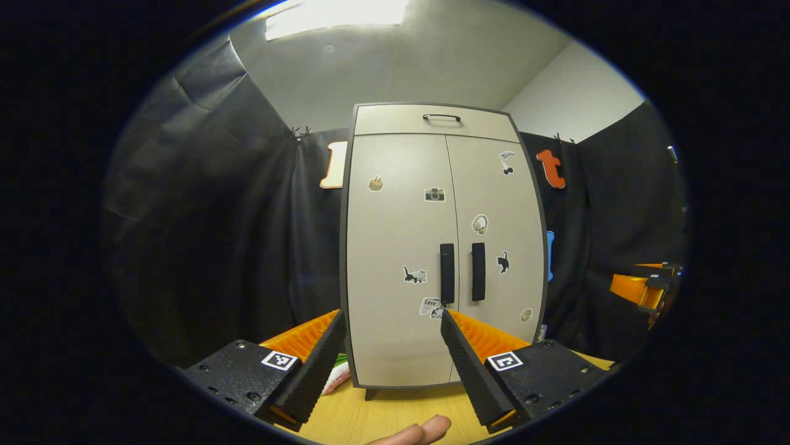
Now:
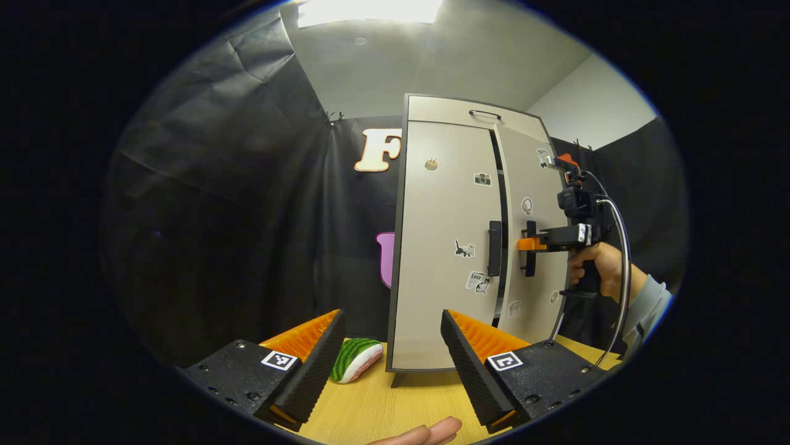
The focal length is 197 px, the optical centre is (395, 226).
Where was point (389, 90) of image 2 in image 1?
[356, 98]
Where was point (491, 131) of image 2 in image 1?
[448, 137]
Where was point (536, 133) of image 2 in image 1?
[503, 132]
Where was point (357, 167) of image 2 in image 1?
[322, 184]
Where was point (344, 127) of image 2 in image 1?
[310, 142]
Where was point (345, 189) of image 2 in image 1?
[312, 207]
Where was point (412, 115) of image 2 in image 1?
[359, 129]
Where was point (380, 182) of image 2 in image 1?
hidden
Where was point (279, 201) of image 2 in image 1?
[244, 227]
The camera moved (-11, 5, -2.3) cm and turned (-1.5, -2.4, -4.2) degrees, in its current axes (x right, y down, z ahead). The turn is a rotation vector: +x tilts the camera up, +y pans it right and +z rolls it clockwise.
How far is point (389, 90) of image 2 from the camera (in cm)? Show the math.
Same point in image 1: (356, 98)
Lens distortion: too large to triangulate
Estimated depth ~ 174.5 cm
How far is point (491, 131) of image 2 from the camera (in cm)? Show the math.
Same point in image 1: (448, 137)
Lens distortion: too large to triangulate
Estimated depth ~ 50.0 cm
